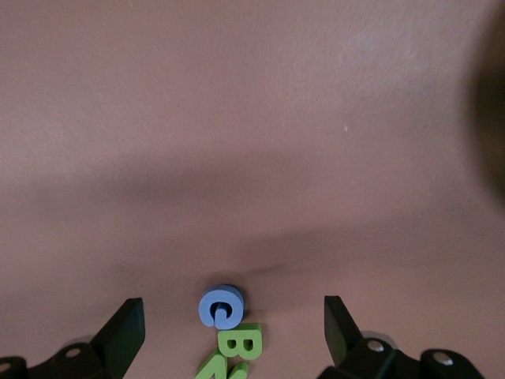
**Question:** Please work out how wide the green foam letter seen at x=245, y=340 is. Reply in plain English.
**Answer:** 1.2 inches

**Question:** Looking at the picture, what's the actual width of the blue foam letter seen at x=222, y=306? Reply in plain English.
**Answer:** Probably around 1.2 inches.

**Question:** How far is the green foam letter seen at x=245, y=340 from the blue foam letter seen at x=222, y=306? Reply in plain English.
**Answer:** I'd say 1.2 inches.

